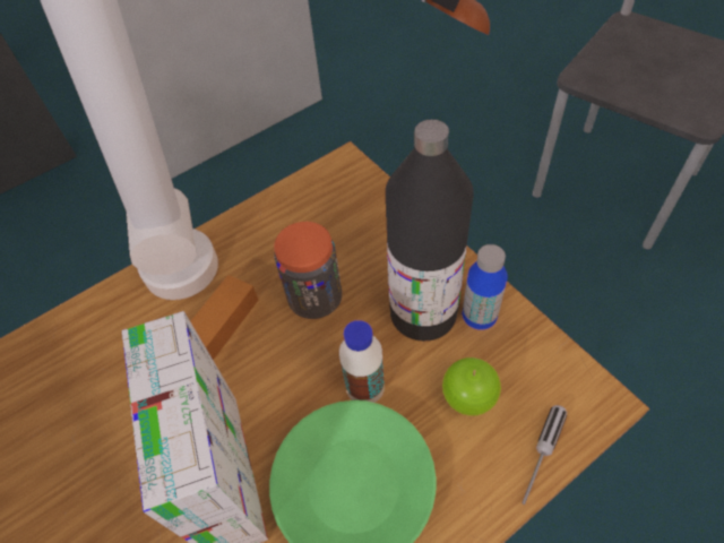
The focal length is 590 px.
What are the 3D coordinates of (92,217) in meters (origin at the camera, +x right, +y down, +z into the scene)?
(-0.937, -0.187, 2.063)

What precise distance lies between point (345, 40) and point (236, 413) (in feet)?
7.239

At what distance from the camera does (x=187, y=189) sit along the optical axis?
2113mm

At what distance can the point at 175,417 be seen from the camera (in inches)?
19.54

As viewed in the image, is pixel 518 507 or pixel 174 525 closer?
pixel 174 525

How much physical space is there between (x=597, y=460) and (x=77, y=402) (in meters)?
1.243

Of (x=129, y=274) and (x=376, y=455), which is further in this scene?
(x=129, y=274)

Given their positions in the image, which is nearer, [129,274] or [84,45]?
[84,45]

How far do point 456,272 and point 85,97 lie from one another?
0.416 m

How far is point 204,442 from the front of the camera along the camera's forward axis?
0.482 m

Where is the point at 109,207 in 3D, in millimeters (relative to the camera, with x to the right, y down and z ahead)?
(-888, -224, 2085)

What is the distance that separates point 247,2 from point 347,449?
1632mm

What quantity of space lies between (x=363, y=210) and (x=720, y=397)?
1227 millimetres

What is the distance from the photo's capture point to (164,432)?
19.27 inches

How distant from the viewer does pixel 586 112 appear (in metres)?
2.215

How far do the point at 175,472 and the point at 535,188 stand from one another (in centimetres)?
171.7

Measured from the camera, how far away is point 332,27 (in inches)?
103.49

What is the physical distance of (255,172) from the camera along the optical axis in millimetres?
2141

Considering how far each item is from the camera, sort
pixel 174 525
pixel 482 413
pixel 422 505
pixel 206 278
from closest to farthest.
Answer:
pixel 174 525 < pixel 422 505 < pixel 482 413 < pixel 206 278

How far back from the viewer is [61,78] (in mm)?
2535

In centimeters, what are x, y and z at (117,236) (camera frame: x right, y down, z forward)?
(-82.7, -11.7, 200.5)

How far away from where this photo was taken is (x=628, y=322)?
1702mm

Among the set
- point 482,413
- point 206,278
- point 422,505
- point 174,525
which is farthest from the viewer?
point 206,278
